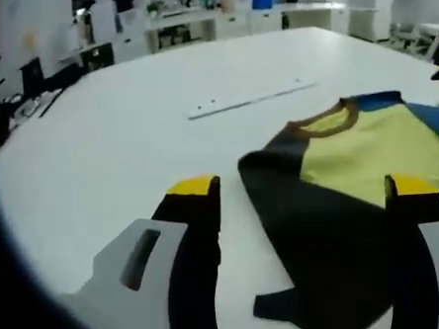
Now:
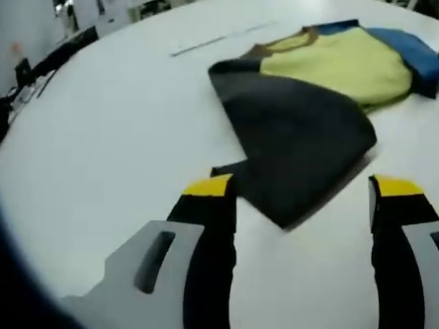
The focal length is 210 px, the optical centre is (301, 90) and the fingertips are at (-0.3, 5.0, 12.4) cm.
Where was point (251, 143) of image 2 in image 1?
[297, 271]
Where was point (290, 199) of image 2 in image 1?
[339, 327]
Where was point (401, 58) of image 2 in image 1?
out of view
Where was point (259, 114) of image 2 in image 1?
[308, 242]
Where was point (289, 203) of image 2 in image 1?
out of view
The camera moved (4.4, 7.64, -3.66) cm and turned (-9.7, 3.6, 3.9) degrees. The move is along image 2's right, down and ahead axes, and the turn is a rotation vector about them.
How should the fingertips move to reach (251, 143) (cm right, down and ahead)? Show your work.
In image 1: (297, 271)
Lens distortion: too large to triangulate
Depth by eye ≈ 18.2 cm
Right of the camera ≈ -4.5 cm
Down from the camera ≈ 4.9 cm
Offset = (right, down, depth) - fingertips = (-4.5, 4.9, 18.2) - (-0.3, 5.0, 12.4) = (-4.2, -0.1, 5.8) cm
Would the fingertips close on that exact spot? no
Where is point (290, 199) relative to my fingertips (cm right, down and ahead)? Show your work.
In image 1: (339, 327)
Lens distortion: too large to triangulate
Depth by eye ≈ 14.0 cm
Right of the camera ≈ -0.8 cm
Down from the camera ≈ 8.0 cm
Offset = (right, down, depth) - fingertips = (-0.8, 8.0, 14.0) - (-0.3, 5.0, 12.4) = (-0.5, 3.0, 1.6) cm
Would the fingertips close on that exact spot? no
